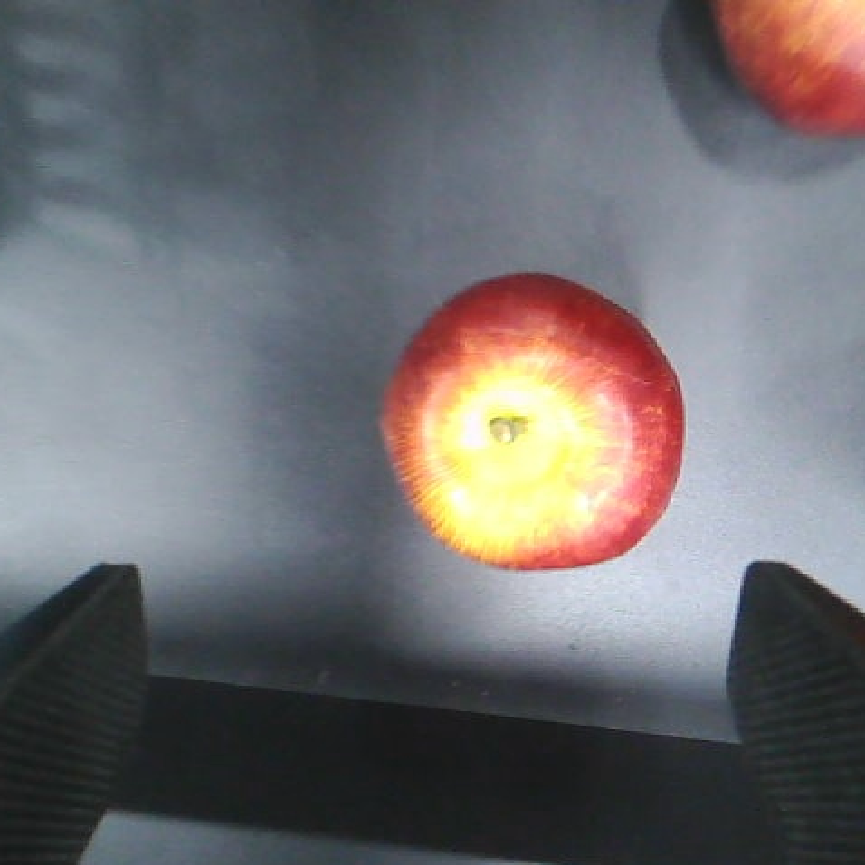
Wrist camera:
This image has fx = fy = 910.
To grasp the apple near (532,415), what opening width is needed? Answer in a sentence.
To grasp the apple near (532,415), the gripper must open about 71 millimeters.
